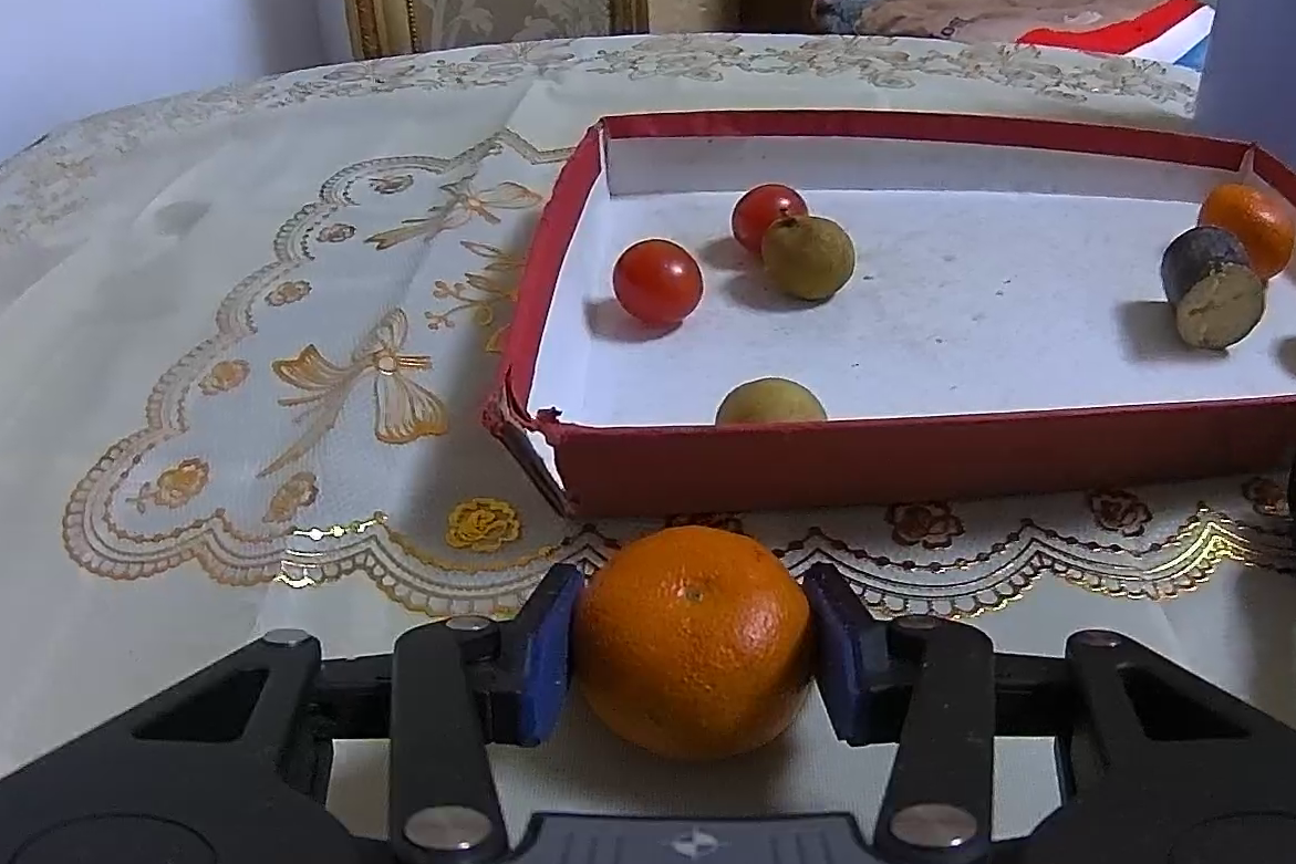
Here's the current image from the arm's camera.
If the image is revealed gradually from the bottom up, which of the orange at (691, 630) or the kiwi at (808, 256) appears last?
Options: the kiwi | the orange
the kiwi

Ranking the objects by how close they appear to the image's bottom edge, closest first, does the orange at (691, 630) rank above the tomato at (654, 276)?
Options: no | yes
yes

Making a collage where they overlap and the real depth order is kept, which of the orange at (691, 630) or the kiwi at (808, 256) goes behind?
Options: the orange | the kiwi
the kiwi

